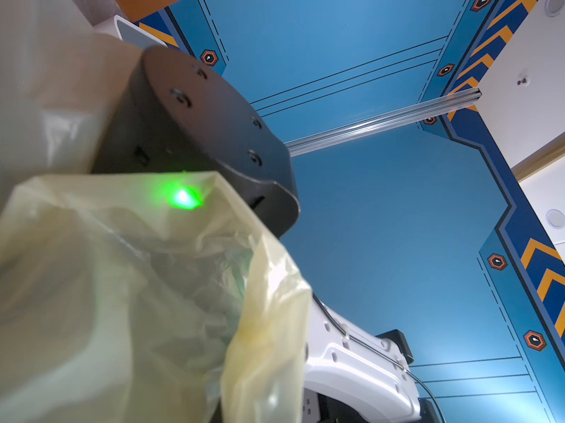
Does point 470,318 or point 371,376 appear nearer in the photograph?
point 371,376

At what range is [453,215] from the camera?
0.839 metres

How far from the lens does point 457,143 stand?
2.949 ft

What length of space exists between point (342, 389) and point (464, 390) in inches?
29.66

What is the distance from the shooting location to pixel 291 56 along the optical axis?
655 mm

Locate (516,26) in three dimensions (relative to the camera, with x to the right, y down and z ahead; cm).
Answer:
(61.8, -46.4, 71.7)

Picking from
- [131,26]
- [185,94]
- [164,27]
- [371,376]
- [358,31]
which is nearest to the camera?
[185,94]

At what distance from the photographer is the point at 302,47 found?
25.09 inches

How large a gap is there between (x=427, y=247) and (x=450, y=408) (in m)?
0.404

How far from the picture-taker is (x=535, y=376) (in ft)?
2.317

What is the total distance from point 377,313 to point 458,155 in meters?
0.568

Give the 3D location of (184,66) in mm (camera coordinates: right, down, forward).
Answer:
(-30, -41, 68)

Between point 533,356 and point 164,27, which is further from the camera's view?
point 533,356

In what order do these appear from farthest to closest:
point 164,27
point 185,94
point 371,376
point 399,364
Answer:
1. point 164,27
2. point 399,364
3. point 371,376
4. point 185,94

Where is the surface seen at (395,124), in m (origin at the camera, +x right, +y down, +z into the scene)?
(0.415, -0.307, 0.951)

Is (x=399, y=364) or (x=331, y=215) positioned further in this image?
(x=331, y=215)

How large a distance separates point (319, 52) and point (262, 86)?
0.178 meters

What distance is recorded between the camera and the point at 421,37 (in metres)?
0.684

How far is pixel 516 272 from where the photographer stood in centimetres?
76.9

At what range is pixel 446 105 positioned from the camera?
914 mm

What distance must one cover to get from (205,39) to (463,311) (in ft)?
3.246

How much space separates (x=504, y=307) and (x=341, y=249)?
17.51 inches

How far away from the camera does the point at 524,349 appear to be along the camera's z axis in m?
0.723
